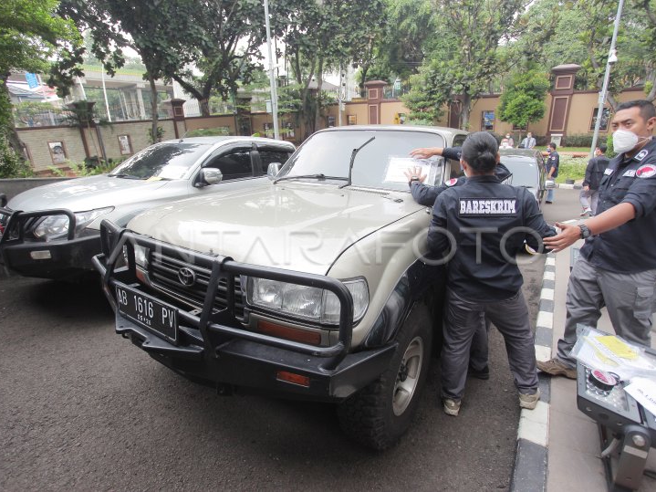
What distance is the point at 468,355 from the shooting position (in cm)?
261

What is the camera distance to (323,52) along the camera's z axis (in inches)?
806

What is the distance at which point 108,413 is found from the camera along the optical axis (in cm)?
260

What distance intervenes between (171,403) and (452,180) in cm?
262

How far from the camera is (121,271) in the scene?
2452mm

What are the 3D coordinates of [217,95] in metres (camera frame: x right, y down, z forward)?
(-6.23, -8.49, 21.62)

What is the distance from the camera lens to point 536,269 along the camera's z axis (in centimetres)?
574

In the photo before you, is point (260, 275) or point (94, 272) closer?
point (260, 275)

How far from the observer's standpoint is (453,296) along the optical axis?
8.17ft

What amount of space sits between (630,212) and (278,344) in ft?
6.96

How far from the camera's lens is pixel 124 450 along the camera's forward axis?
2.29m

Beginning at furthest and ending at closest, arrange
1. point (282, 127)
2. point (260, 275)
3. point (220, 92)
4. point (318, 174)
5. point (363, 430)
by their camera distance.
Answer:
point (282, 127), point (220, 92), point (318, 174), point (363, 430), point (260, 275)

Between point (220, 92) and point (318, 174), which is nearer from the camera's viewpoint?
point (318, 174)

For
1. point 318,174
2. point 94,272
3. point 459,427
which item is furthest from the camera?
point 94,272

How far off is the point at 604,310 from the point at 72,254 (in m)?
5.34

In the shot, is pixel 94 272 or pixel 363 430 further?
pixel 94 272

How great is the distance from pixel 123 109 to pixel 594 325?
3348cm

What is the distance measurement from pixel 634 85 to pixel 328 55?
64.8 ft

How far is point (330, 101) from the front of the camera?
28.0m

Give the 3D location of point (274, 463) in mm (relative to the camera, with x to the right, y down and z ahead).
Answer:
(-313, 1262, 2230)

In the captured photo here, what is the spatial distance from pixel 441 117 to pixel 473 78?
11.1 ft

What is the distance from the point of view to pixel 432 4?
2060 centimetres

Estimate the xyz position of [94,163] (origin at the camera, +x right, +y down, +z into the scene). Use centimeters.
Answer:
(-1033, -363, 1690)
